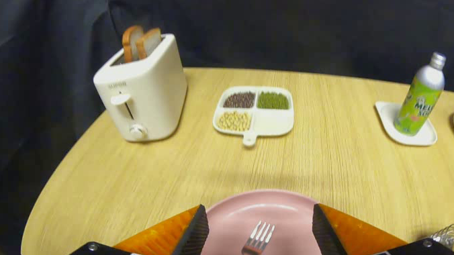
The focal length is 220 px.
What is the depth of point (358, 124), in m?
0.43
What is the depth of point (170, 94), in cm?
39.0
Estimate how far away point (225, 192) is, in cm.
31.1
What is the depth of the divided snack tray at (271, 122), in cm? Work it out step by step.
Actual size: about 16.4 cm
Edges: (213, 116), (293, 116)
Size in the image = 293 - 213 = 80 px
Depth = focal length * actual size / size in the image = 220 * 16.4 / 80 = 45.1 cm
